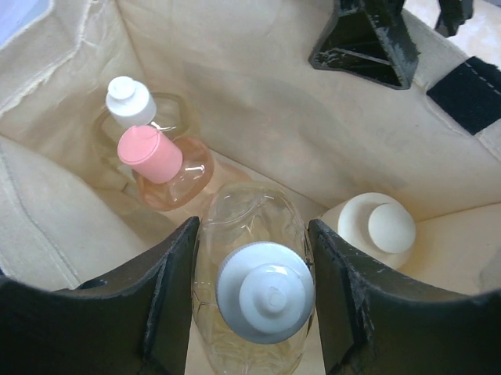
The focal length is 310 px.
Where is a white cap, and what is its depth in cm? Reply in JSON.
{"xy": [264, 288], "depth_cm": 9.5}
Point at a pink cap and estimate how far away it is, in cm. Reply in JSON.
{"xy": [145, 148], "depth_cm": 21.6}
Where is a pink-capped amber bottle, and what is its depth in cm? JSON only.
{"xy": [178, 173], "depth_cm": 24.6}
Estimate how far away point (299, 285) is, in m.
0.098
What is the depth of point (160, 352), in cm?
8.7
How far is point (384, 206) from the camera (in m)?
0.245
